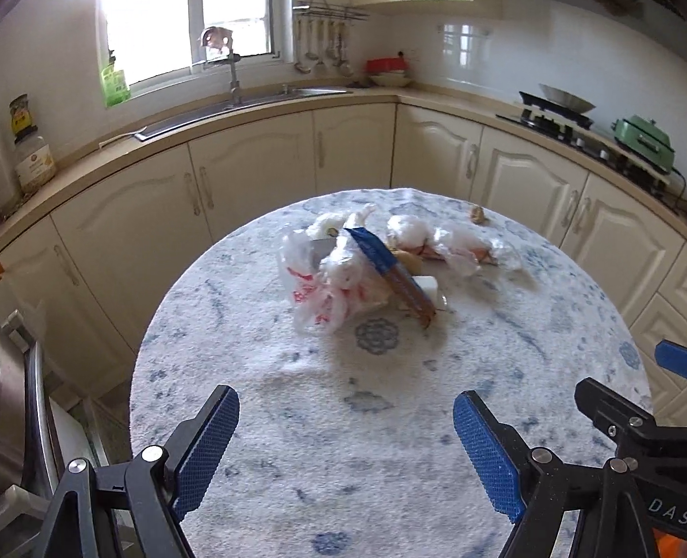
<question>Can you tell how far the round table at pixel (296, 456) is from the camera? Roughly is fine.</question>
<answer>About 18 cm.</answer>
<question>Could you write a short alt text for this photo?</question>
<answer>Robot grippers reach over a round table with plastic bags on a patterned cloth in a kitchen with cream cabinets.</answer>
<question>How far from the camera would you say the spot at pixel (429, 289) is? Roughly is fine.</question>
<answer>About 29 cm.</answer>
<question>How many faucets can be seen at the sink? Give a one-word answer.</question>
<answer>One</answer>
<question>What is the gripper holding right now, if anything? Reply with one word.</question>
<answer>Nothing</answer>
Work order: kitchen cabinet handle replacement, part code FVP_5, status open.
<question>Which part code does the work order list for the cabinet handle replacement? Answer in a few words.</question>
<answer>Part code FVP_5</answer>
